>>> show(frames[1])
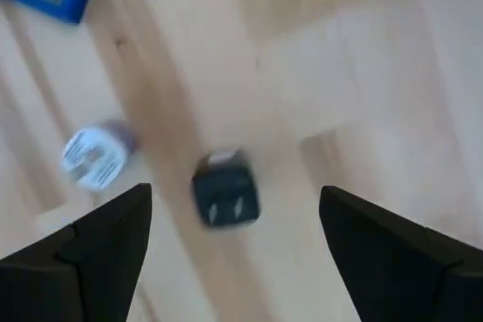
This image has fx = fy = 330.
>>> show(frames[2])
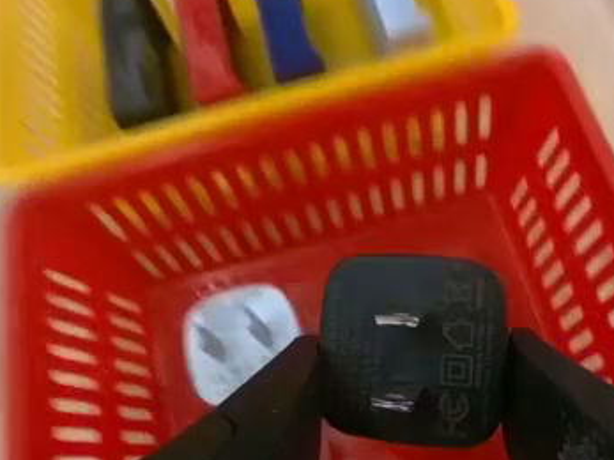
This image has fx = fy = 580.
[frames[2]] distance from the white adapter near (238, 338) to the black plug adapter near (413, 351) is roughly 69 mm
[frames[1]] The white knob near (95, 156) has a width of 30 mm.
